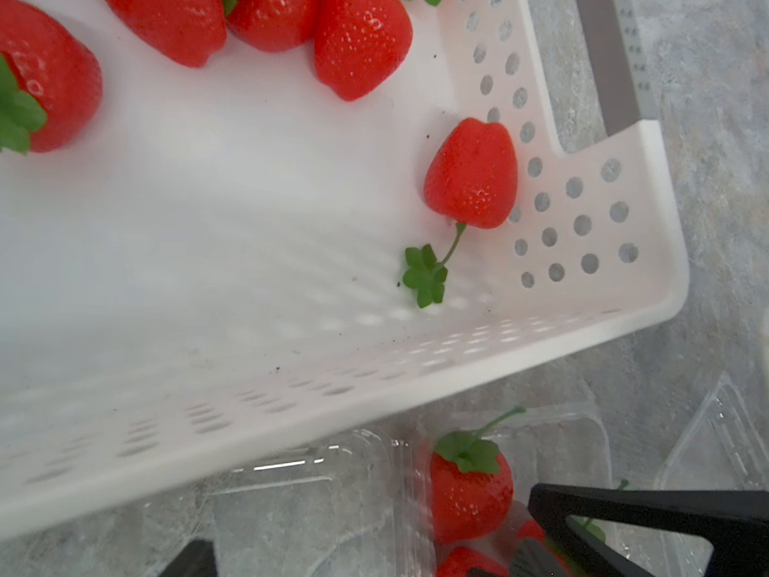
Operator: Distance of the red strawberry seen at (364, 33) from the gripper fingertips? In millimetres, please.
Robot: ~166 mm
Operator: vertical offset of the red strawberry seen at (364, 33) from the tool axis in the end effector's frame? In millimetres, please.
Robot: 100 mm up
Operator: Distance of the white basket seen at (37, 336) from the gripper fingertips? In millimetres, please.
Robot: ~122 mm
